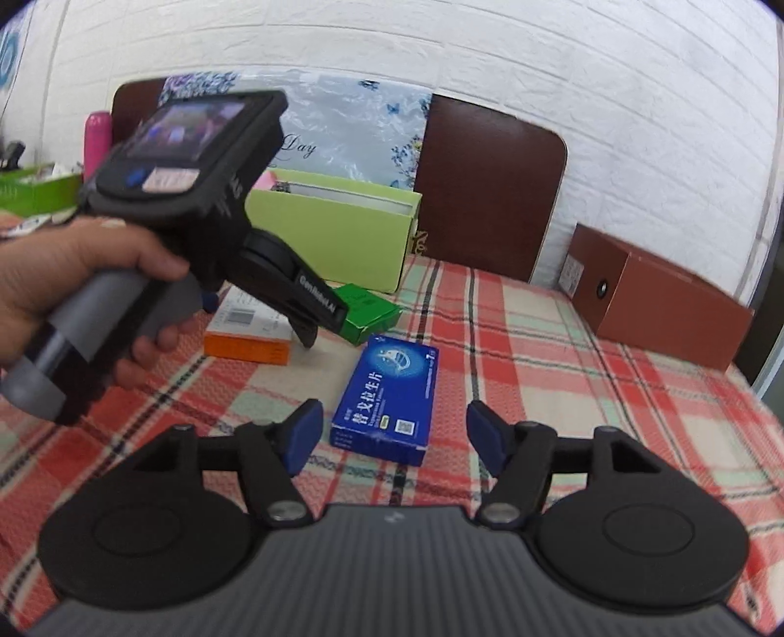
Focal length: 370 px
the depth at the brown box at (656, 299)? approximately 36.2 cm
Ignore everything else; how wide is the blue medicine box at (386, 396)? approximately 5.6 cm
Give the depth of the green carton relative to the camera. approximately 31.7 cm
